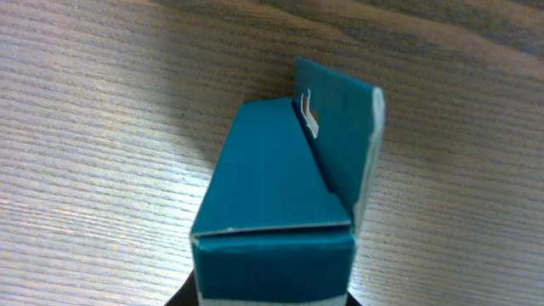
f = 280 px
### How far back from the lens is the spot at (148, 55) in m?
0.10 meters

### Determine whether the spot at (388, 91) or the spot at (43, 288) is closer to the camera.
the spot at (388, 91)

### Taking depth into account, what's the distance between the spot at (1, 93) and the spot at (388, 91) in m?
0.15 meters

### Please determine how far apart the spot at (148, 55) and the spot at (43, 288) are. (in m)
0.14 meters

### Is the spot at (1, 93) in excess of 0.2 meters from the lens?
no

### The spot at (141, 88) is less than 0.07 meters from camera, true?
no

### What distance separates the spot at (122, 241) from the camera in m?
0.13 meters

### what depth is the spot at (103, 76) at
(in m)
0.10 meters

